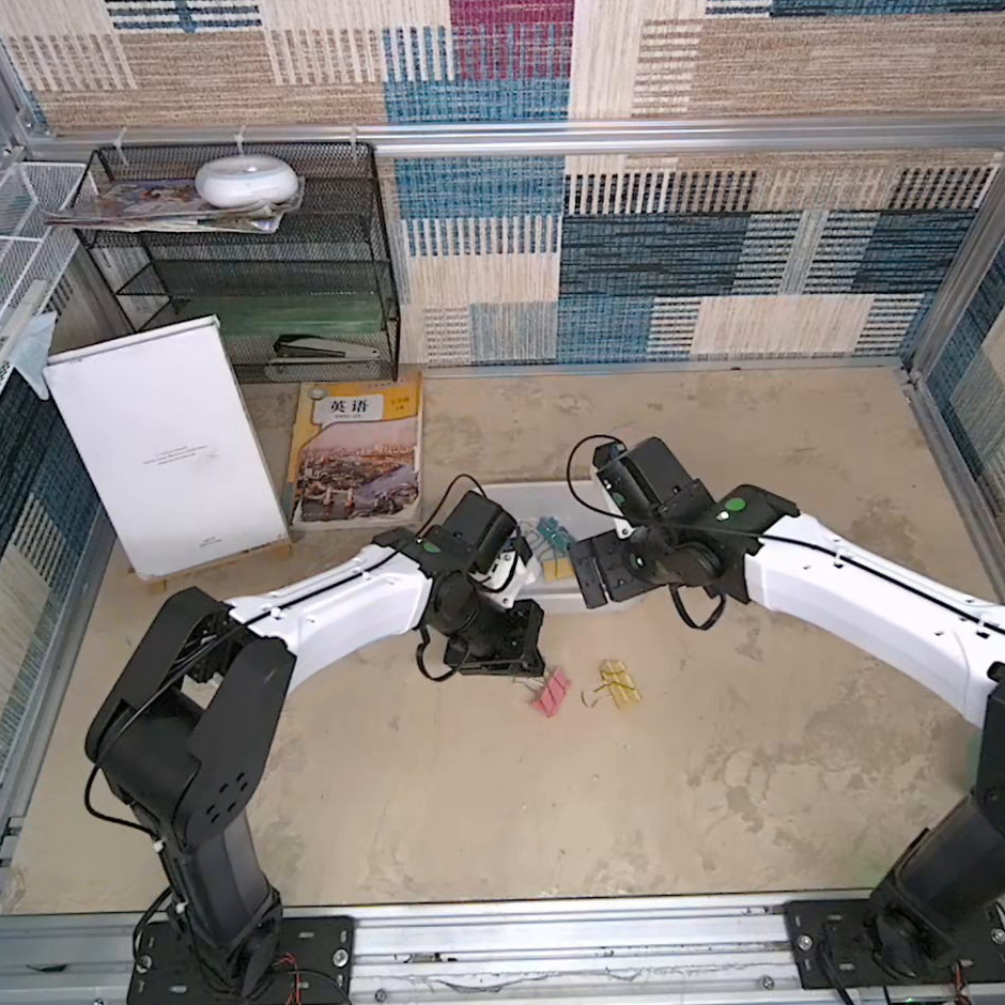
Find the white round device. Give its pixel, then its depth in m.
(248, 182), 0.877 m
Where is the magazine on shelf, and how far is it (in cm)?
(176, 205), 91.7 cm
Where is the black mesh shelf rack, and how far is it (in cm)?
(308, 299), 111.5 cm
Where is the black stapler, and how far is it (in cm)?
(295, 343), 112.4 cm
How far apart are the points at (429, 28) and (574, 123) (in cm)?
20.1
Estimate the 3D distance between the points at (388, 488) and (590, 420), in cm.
31.0
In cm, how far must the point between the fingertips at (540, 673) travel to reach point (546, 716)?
5.0
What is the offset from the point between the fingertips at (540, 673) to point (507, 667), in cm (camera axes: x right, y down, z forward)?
-3.6, -2.6, -7.3
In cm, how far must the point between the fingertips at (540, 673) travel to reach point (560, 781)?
11.4
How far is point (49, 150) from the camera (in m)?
0.942
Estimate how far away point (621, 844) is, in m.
0.816
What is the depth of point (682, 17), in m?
0.873
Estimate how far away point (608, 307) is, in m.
1.189
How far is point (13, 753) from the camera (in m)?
0.927
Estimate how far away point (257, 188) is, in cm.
88.9
